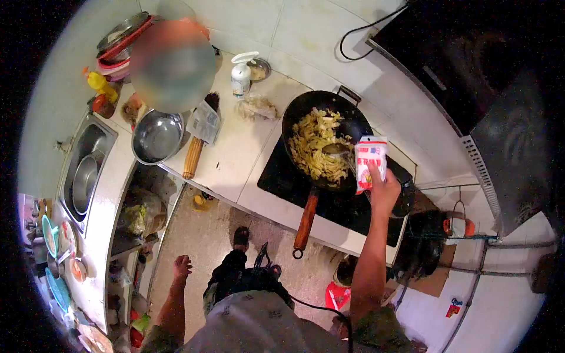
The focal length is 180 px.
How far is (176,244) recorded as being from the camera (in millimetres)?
1193

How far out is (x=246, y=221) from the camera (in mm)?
1349

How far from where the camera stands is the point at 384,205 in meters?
0.363

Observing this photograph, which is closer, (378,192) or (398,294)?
(378,192)

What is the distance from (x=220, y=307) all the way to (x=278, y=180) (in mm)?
436

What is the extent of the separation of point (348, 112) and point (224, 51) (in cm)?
63.8

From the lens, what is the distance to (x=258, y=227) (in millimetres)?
1378

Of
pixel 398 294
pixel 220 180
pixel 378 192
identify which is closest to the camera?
pixel 378 192

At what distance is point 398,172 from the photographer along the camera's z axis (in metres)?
0.985

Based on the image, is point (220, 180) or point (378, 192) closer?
point (378, 192)

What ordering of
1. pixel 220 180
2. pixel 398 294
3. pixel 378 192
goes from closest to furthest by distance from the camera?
pixel 378 192, pixel 220 180, pixel 398 294

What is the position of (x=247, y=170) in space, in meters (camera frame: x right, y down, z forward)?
(-0.168, -0.043, 0.633)

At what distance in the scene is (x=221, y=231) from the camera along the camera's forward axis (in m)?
1.344

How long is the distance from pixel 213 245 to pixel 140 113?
3.753 ft

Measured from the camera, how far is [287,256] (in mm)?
1432

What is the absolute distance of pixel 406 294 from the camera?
1555 mm

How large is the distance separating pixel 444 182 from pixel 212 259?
6.155 ft

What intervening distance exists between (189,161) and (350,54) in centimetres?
64.4

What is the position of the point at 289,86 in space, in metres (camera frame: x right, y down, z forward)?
(-0.020, -0.421, 0.715)

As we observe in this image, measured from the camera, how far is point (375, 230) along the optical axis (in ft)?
1.218

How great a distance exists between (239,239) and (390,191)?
1.255m

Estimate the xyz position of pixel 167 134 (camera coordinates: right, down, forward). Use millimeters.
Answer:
(-457, -176, 523)
